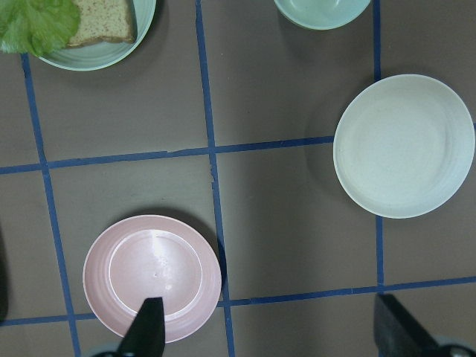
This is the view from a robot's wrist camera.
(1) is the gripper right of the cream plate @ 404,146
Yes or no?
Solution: no
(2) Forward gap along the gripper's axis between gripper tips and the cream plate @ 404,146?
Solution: I'd say 13.7 inches.
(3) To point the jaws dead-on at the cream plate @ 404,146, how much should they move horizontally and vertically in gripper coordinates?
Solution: Move the gripper 8.9 inches to the right and 2.8 inches up.
